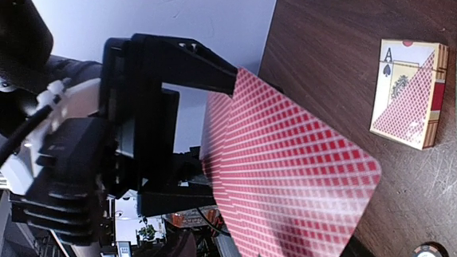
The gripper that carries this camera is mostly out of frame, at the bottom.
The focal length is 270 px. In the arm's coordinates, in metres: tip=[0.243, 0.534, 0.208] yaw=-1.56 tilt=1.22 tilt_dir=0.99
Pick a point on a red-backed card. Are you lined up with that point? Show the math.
Red-backed card: pixel (297, 184)
Spot straight below the gripper: (279, 244)
Error right in the image ≈ 0.010 m
Error up in the image ≈ 0.026 m
Image right, in the arm's axes = (cos(yaw), sin(yaw)) = (cos(-1.56), sin(-1.56)) = (0.011, -1.000)
Image up, in the arm's axes = (-sin(yaw), cos(yaw)) = (1.000, 0.011)
Move = error right × image right + error up × image up = 0.010 × (0.011, -1.000) + 0.026 × (1.000, 0.011) = (0.026, -0.010) m
New position = tip + move = (0.243, 0.534) + (0.026, -0.010) = (0.269, 0.524) m
Length of the move = √(0.026² + (-0.010)²) = 0.028 m
Lined up (within 0.02 m)? 0.028 ≥ 0.02, so no
